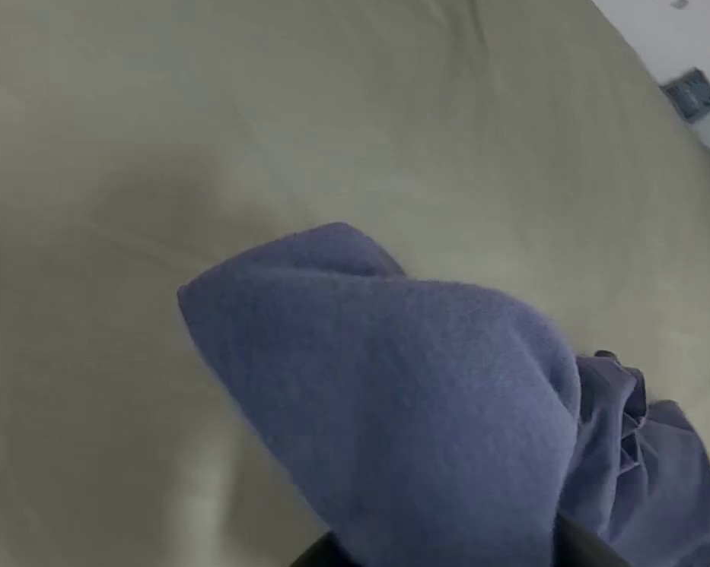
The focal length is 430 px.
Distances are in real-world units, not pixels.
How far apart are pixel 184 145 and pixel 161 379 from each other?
0.119 metres

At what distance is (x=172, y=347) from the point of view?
18.8cm

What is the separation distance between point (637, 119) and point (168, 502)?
2.378 ft

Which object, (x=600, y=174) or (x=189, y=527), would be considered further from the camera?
(x=600, y=174)

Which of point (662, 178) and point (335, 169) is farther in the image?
point (662, 178)

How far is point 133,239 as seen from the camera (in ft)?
0.636

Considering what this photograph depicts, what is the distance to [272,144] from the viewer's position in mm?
240

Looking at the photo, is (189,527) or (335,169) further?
(335,169)

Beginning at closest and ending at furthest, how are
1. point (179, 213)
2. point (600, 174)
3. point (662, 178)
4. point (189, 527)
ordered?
point (189, 527) → point (179, 213) → point (600, 174) → point (662, 178)

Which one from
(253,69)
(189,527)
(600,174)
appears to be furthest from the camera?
(600,174)

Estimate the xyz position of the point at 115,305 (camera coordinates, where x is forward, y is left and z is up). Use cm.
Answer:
(18.2, 11.1, -0.9)

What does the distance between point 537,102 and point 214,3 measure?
312 mm

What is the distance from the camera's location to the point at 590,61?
526mm

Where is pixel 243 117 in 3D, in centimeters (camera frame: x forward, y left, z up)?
(23.7, 6.7, 9.4)

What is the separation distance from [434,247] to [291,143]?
0.107m

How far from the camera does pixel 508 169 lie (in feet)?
1.057

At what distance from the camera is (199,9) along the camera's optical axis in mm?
247

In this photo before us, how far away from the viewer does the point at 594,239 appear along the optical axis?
0.346 metres

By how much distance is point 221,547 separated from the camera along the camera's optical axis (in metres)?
0.165

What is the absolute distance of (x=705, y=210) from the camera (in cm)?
57.5

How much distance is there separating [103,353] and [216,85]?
0.160 metres

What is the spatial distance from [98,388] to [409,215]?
0.194 metres

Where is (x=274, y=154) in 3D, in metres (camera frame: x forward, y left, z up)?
(0.238, 0.047, 0.072)
